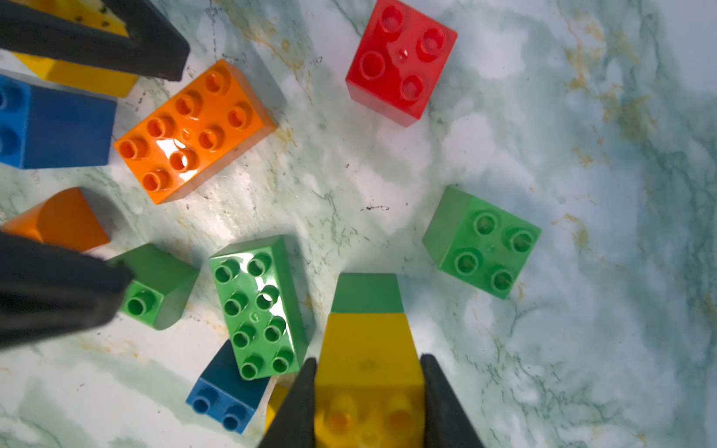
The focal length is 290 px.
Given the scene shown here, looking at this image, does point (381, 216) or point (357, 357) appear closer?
point (357, 357)

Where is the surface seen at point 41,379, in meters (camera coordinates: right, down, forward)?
(-0.189, 0.086, 0.177)

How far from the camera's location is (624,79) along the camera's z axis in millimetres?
141

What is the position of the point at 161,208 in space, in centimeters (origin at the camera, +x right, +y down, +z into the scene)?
(-10.6, -0.8, 15.6)

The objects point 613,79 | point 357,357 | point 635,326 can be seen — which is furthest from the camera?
point 635,326

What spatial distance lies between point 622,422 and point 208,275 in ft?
0.84

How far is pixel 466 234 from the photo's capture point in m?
0.12

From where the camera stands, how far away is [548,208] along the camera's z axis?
154 mm

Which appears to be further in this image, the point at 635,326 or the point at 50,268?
the point at 635,326

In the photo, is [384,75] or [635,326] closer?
[384,75]

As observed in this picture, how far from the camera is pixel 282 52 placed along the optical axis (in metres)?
0.14

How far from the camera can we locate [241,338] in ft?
0.49

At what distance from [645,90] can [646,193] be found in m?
0.05

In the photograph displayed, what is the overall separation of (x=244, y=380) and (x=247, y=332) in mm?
29

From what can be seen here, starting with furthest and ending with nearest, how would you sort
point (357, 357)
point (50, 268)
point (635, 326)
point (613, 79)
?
point (635, 326) > point (613, 79) > point (357, 357) > point (50, 268)

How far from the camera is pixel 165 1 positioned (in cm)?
13.6

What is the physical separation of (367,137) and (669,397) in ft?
0.74

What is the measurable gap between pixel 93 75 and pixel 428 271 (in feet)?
0.59

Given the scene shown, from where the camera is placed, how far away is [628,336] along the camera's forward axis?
0.554 ft

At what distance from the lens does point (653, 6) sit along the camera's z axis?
13.4cm

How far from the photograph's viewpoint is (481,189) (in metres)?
0.15

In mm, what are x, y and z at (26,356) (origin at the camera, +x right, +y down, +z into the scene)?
(-195, 72, 175)

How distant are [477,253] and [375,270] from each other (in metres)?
0.06
